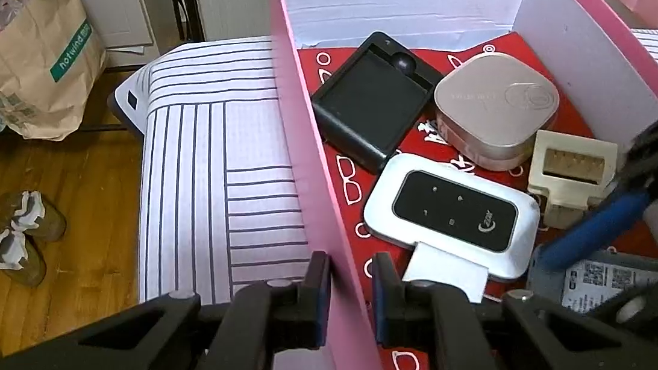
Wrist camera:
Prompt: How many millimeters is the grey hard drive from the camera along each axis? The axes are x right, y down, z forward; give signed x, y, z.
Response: (147, 66, 216)

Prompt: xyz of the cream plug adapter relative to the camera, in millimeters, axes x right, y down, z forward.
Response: (134, 4, 244)

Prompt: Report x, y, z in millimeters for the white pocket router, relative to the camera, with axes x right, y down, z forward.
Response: (60, 33, 246)

